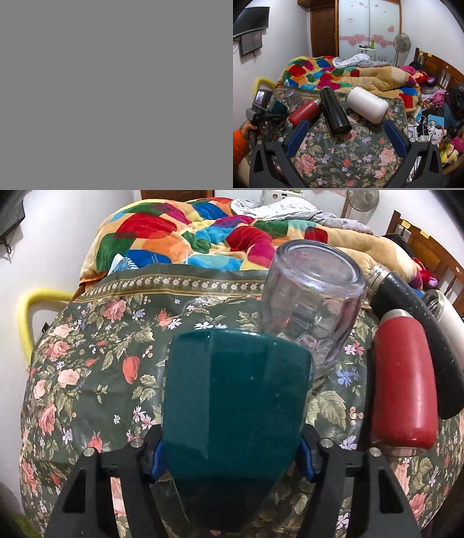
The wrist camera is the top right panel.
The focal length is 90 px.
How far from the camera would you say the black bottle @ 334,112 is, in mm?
Close to 251 millimetres.

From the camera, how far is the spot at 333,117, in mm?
It's 241 millimetres away.

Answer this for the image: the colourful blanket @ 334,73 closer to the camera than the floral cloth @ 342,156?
nope

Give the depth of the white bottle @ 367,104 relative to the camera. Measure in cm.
26.0 centimetres.

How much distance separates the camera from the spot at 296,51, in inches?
69.6 inches, roughly.

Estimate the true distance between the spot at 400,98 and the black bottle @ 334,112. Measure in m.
My estimate is 0.368 metres.

